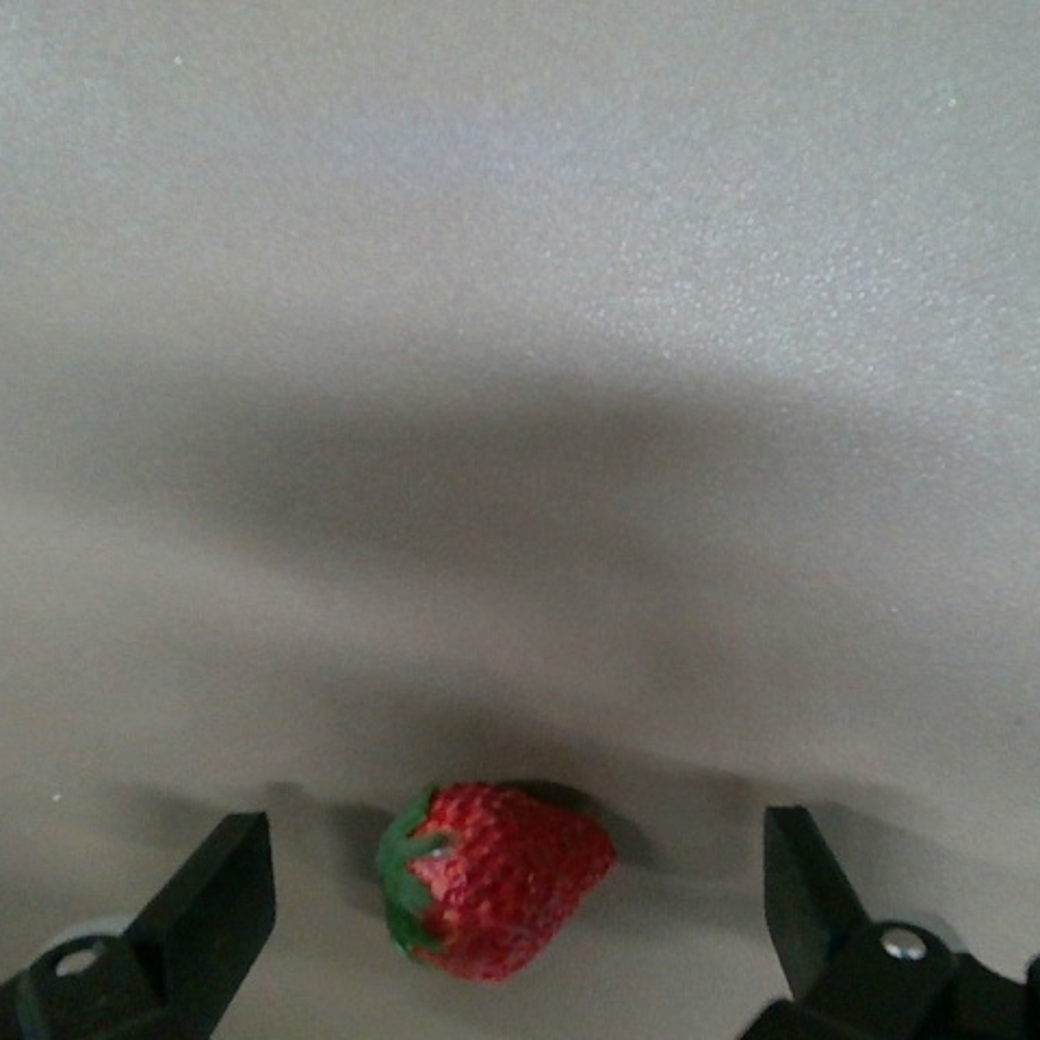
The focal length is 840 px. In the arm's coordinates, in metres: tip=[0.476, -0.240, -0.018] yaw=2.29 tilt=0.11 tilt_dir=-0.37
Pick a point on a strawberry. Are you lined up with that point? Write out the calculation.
Strawberry: pixel (486, 867)
Where the gripper would land: (519, 828)
Error right in the picture: about -0.001 m
Error up in the picture: about 0.008 m (as if seen from straight overhead; perspective puts the point's pixel below the landing spot)
Picture right, in the arm's axes = (cos(yaw), sin(yaw)) = (cos(2.29), sin(2.29)) = (-0.659, 0.752)
Picture up, in the arm's axes = (-sin(yaw), cos(yaw)) = (-0.752, -0.659)
Move = error right * picture right + error up * picture up = -0.001 * (-0.659, 0.752) + 0.008 * (-0.752, -0.659) = (-0.005, -0.006) m
Goal = tip + move = (0.476, -0.240) + (-0.005, -0.006) = (0.471, -0.246) m
Distance to move = sqrt((-0.005)^2 + (-0.006)^2) = 0.008 m
Lined up (within 0.02 m)? 0.008 < 0.02, so yes
